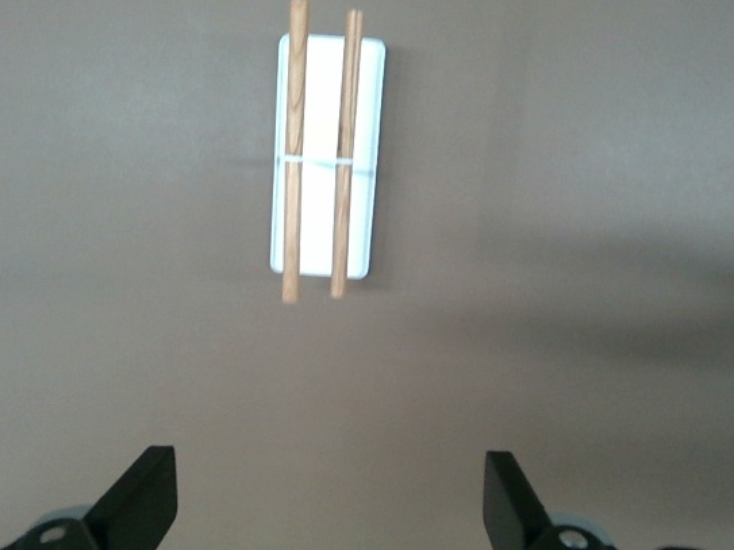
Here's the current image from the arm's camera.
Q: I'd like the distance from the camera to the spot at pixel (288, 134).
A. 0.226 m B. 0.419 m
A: B
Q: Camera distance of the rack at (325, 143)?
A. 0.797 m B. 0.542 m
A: B
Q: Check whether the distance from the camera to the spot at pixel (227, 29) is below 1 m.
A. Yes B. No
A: A
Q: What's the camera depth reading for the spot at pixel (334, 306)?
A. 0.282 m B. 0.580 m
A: B
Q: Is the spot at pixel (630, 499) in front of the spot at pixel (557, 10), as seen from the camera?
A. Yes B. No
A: B
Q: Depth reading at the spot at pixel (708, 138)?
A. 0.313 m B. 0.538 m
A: B
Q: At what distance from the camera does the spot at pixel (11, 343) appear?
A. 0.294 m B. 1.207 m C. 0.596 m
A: C
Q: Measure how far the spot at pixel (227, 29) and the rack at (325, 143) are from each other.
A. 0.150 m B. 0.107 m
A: A
